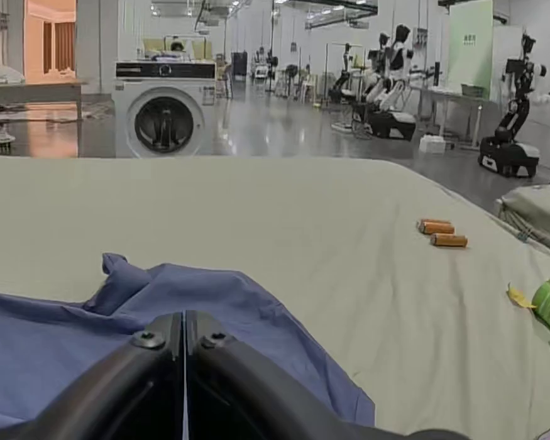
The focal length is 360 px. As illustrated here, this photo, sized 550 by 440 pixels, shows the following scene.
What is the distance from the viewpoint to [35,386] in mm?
254

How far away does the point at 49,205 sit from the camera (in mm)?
599

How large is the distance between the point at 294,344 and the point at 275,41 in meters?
8.183

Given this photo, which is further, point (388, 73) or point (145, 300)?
point (388, 73)

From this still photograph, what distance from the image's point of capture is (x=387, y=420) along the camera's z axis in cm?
29.4

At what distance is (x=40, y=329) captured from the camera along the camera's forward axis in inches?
12.38

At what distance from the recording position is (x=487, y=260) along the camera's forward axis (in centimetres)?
58.2

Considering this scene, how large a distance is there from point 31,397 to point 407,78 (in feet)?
16.941

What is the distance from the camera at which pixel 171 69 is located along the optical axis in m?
1.803

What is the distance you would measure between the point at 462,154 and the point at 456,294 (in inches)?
178.63

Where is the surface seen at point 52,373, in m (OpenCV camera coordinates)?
(-0.196, 0.154, 0.273)

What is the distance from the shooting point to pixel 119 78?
174.4 cm

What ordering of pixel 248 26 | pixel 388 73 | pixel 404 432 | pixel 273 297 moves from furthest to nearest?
pixel 248 26
pixel 388 73
pixel 273 297
pixel 404 432

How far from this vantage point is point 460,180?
10.598ft

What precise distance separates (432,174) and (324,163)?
8.742 ft

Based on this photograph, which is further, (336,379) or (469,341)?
(469,341)

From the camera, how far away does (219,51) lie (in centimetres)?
738.8

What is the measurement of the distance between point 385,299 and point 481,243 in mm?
320

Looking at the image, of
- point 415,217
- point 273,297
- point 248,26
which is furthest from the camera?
point 248,26

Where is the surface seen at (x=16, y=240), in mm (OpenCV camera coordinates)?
(-401, 47, 464)

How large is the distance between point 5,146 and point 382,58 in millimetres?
5517

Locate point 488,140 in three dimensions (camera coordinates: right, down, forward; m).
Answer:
(2.505, -0.786, 3.675)

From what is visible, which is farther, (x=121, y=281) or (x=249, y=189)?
(x=249, y=189)
